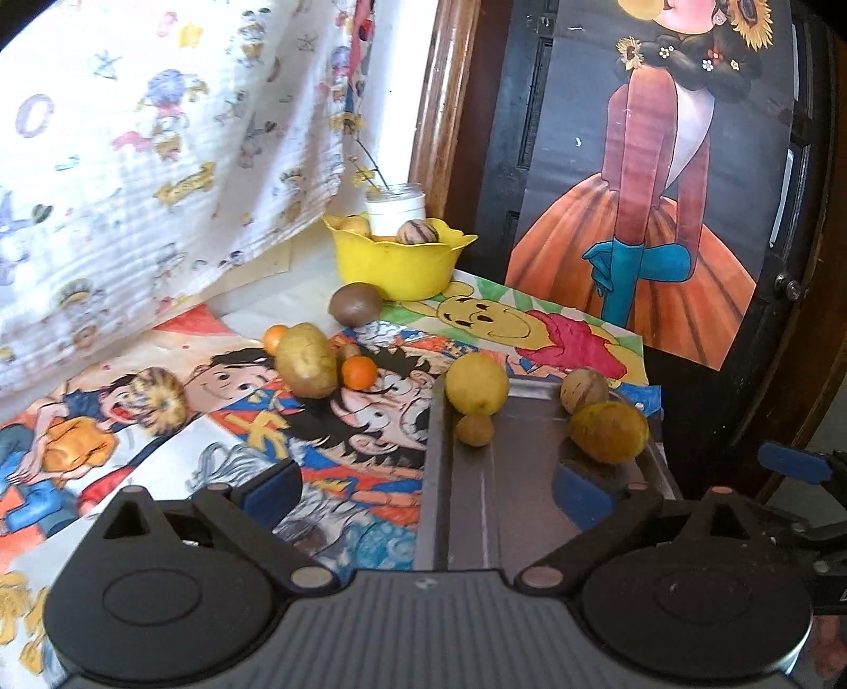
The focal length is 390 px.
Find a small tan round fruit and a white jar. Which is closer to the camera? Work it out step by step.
Small tan round fruit: at (475, 429), depth ≈ 30.6 cm
White jar: at (396, 208), depth ≈ 47.8 cm
Depths: 30.6 < 47.8
Closer: small tan round fruit
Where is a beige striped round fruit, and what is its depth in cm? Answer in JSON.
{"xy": [584, 389], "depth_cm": 33.8}
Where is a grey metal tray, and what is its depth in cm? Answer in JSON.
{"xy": [530, 477], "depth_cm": 28.6}
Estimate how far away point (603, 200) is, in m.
0.721
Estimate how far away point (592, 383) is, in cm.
33.7
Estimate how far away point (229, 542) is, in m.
0.066
